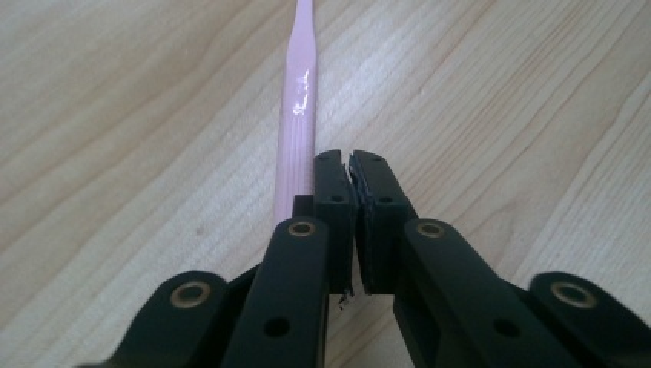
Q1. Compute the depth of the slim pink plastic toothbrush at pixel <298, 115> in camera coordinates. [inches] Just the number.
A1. 4.9

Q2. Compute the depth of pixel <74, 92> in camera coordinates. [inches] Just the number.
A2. 4.9

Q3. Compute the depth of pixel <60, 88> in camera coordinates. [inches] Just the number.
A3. 4.9

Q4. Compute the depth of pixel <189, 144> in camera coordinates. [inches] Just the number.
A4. 4.8

